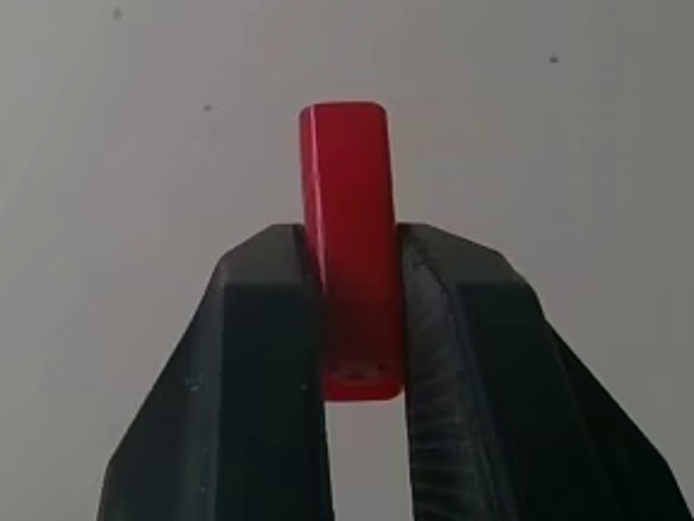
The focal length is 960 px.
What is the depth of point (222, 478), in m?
0.062
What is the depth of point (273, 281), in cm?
8.0
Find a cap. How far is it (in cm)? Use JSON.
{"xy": [350, 235], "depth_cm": 9.8}
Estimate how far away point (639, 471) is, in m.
0.066
